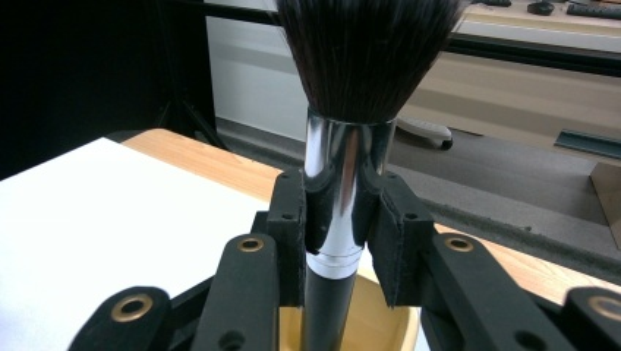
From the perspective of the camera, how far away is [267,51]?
1.474 meters

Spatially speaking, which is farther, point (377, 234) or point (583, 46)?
point (583, 46)

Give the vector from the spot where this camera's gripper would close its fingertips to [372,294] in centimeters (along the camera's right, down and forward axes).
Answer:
(2.8, 6.3, 7.3)

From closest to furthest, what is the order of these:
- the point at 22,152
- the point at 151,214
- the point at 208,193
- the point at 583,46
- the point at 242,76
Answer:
the point at 151,214, the point at 208,193, the point at 583,46, the point at 22,152, the point at 242,76

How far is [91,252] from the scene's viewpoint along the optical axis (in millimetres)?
326

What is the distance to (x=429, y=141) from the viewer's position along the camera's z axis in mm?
1851

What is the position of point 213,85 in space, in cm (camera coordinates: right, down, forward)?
(-52.4, -48.6, 172.2)

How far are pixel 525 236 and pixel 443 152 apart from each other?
25.10 inches

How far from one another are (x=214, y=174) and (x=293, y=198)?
418 millimetres

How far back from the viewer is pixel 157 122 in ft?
4.655

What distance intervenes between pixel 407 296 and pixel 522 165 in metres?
1.933

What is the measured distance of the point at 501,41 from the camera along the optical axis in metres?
0.819

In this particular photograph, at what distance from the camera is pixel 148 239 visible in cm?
34.4

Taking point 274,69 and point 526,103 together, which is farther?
point 274,69

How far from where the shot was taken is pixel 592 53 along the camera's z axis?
75.5 cm

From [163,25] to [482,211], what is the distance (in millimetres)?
1500

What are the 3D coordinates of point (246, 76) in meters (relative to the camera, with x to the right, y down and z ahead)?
(-0.316, -0.494, 1.594)

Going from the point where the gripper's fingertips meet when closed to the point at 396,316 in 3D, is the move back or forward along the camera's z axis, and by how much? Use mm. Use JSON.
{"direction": "forward", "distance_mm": 70}

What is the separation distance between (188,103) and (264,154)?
43.7cm

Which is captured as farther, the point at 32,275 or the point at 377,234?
the point at 32,275

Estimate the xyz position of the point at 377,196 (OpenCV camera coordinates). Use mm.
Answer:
(19, 6, 89)

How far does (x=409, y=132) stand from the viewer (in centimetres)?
193.1

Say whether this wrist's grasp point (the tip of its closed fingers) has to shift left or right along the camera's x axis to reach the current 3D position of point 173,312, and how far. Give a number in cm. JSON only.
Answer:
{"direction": "left", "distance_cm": 3.5}

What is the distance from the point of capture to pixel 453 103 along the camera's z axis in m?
1.244

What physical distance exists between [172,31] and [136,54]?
6.49 inches

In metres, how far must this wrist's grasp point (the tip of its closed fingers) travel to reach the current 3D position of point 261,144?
1.656

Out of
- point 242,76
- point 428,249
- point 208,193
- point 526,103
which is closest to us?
point 428,249
